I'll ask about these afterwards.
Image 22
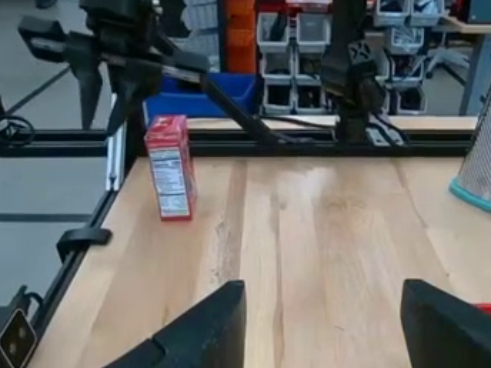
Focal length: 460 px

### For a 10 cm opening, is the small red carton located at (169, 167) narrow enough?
yes

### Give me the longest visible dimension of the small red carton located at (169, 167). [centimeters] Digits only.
13.4

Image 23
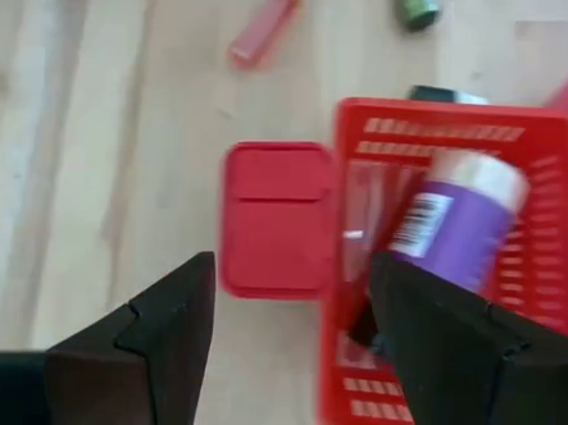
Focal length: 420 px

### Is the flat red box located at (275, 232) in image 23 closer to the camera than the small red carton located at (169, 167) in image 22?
yes

